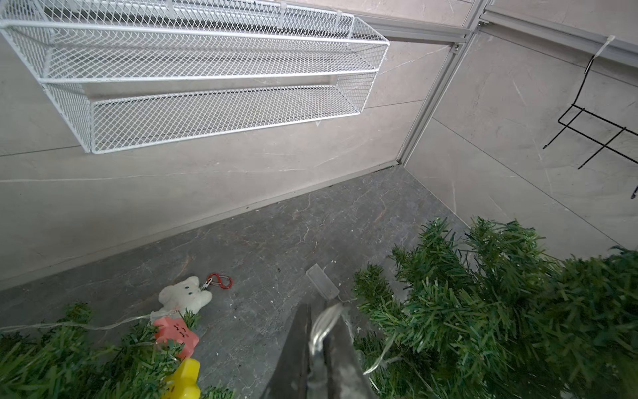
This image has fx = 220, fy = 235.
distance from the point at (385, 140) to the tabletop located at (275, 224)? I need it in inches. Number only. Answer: 18.7
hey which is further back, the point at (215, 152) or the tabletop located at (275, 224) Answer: tabletop located at (275, 224)
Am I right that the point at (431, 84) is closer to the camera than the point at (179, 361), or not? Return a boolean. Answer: False
